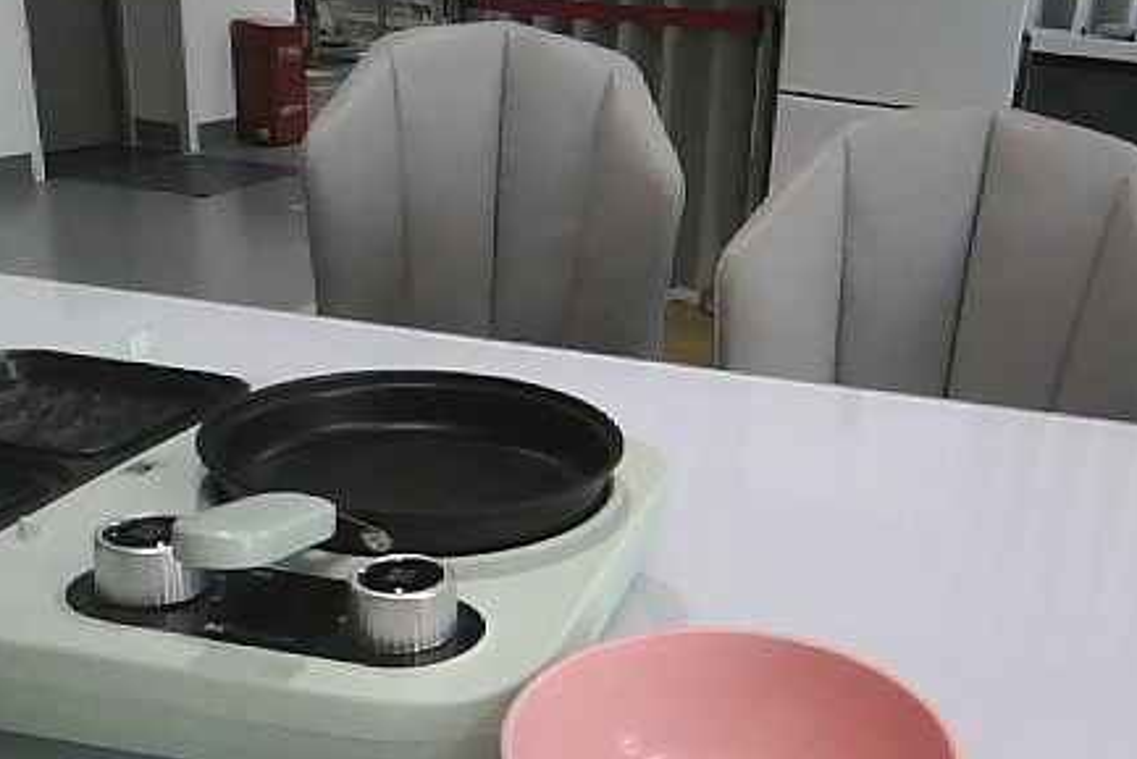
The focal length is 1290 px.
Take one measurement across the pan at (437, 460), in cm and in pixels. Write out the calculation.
Real size ≈ 15.4 cm
Edges: (203, 463), (615, 463)
Size in pixels = 615 - 203 = 412 px
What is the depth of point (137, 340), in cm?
85.0
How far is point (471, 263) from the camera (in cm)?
177.7
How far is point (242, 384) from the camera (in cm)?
61.8
